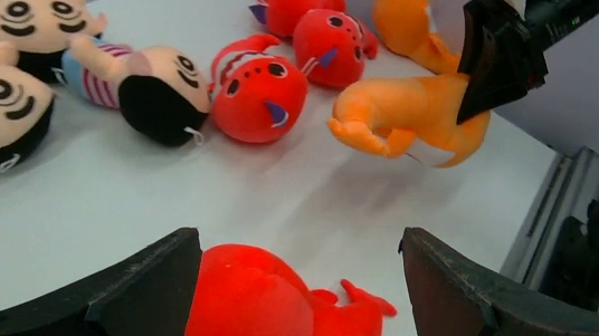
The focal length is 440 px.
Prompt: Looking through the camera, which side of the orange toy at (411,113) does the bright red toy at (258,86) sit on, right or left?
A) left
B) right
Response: A)

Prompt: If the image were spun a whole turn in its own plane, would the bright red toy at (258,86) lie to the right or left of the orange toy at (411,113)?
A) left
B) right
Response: A)

